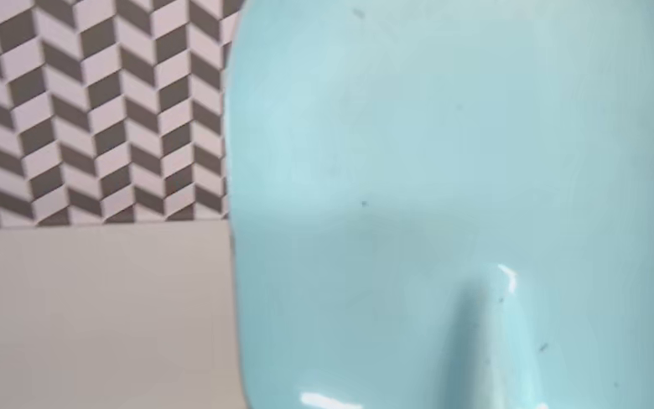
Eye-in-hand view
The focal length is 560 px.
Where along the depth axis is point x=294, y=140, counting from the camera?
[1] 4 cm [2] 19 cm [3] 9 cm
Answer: [3]
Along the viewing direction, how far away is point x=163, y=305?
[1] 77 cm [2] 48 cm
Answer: [2]
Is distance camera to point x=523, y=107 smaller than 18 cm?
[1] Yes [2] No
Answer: [1]
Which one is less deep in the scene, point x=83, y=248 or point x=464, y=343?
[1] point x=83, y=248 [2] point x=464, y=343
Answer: [2]
